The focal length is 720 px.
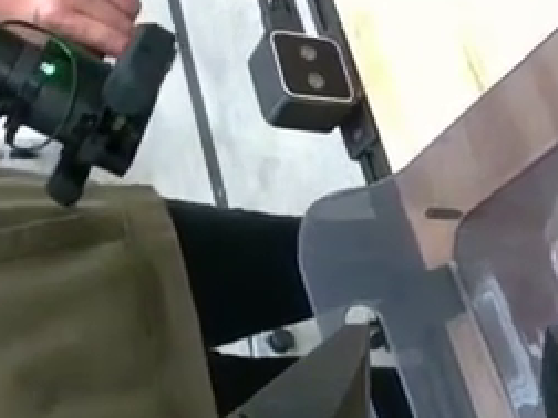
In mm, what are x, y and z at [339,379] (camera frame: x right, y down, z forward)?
(7, 20, 84)

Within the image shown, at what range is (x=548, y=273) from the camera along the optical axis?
0.292m

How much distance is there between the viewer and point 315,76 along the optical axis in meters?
0.387

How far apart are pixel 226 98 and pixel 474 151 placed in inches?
83.77

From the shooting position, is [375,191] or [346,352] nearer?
[346,352]

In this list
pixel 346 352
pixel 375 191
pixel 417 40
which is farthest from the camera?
pixel 417 40

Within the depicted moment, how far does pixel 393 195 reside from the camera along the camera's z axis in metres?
0.300

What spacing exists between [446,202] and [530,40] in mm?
80

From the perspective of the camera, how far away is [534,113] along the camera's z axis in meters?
0.270

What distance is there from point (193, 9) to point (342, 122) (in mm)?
2310

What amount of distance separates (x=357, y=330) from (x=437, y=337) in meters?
0.237

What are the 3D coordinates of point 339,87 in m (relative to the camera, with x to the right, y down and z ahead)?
(0.034, -0.066, 0.391)

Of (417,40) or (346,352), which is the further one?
(417,40)

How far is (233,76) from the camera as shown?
2.337 metres

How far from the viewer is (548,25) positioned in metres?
0.297

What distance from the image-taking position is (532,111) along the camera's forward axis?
268 mm

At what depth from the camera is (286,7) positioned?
1.388ft

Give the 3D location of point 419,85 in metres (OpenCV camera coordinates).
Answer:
(0.073, -0.063, 0.363)

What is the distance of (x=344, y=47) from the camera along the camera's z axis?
1.358ft

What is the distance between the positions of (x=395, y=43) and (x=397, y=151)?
58mm

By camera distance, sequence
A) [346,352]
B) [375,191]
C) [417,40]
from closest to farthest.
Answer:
1. [346,352]
2. [375,191]
3. [417,40]

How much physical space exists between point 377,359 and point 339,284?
0.115 feet
